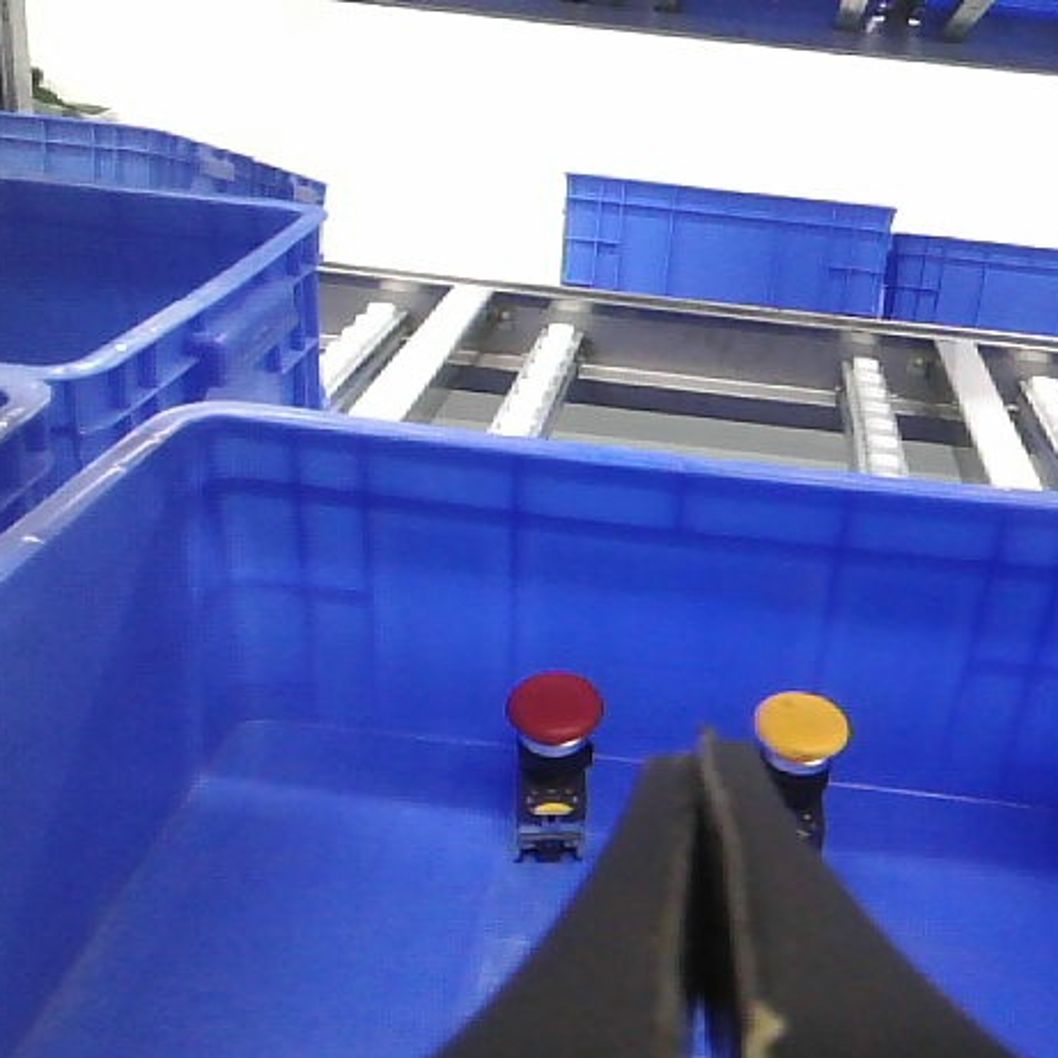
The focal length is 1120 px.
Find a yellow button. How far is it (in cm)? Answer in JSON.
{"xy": [802, 724], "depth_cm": 43.7}
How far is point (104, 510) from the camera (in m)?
0.393
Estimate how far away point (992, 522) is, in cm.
44.7
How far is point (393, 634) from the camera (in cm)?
49.1
